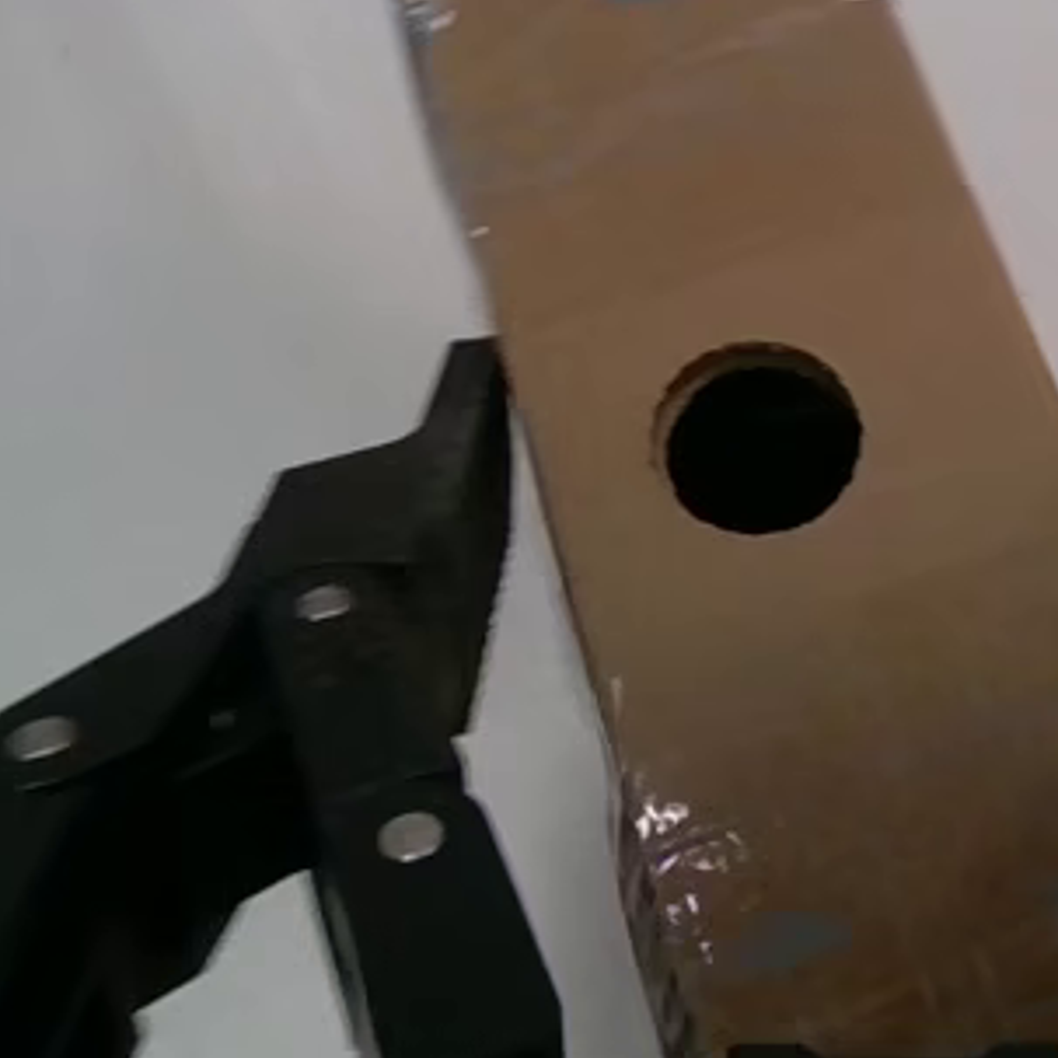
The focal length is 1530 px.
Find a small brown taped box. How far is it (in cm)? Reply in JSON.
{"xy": [934, 839], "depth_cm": 12.4}
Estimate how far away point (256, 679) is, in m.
0.114
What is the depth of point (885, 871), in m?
0.123
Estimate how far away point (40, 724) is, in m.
0.102
